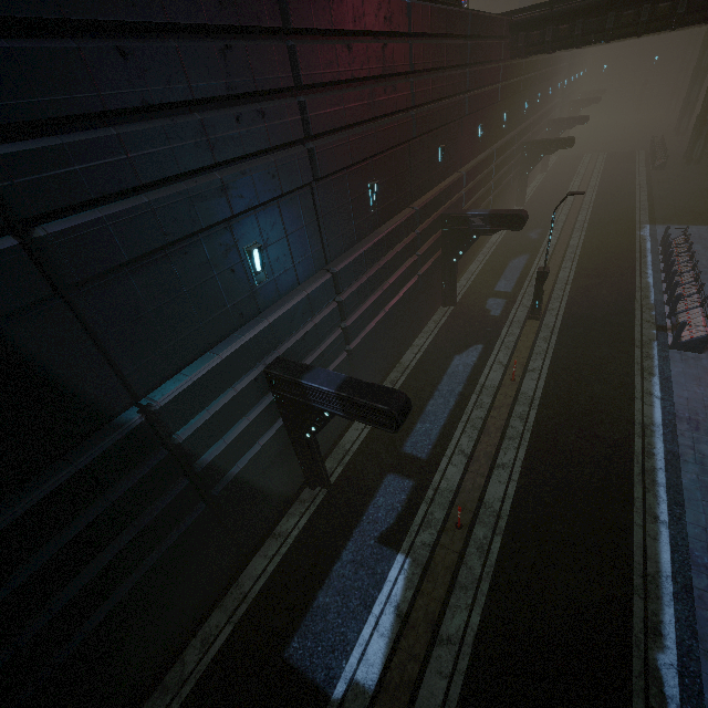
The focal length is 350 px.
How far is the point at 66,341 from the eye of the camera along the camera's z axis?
5246 millimetres

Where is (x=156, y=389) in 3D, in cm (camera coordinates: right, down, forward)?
(-379, 69, 679)

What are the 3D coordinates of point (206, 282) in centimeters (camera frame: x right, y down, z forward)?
(-293, -141, 701)

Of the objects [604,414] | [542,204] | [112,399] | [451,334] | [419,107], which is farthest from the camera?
[542,204]

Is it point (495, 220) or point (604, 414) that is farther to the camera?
point (495, 220)

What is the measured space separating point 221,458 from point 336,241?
21.7 feet

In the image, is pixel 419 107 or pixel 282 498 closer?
pixel 282 498

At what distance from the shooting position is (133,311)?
5.96m

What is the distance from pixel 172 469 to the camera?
698cm

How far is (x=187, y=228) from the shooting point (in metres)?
6.23

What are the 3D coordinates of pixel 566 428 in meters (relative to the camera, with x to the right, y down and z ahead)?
(7.07, 2.48, 11.76)

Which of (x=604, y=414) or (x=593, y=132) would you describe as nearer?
(x=604, y=414)

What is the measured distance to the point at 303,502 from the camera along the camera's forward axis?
11008 mm

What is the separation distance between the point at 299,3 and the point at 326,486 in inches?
471

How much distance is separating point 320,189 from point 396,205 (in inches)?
181

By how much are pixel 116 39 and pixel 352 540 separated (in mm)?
11235

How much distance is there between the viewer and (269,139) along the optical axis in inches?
289

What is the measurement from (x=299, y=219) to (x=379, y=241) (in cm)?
397

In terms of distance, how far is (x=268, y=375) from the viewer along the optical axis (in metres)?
8.62

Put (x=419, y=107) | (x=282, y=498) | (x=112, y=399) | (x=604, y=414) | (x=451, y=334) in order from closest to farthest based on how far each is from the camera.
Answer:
(x=112, y=399)
(x=282, y=498)
(x=604, y=414)
(x=419, y=107)
(x=451, y=334)

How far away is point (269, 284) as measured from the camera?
27.7 feet

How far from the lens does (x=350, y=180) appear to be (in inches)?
406

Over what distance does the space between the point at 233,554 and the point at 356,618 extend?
139 inches
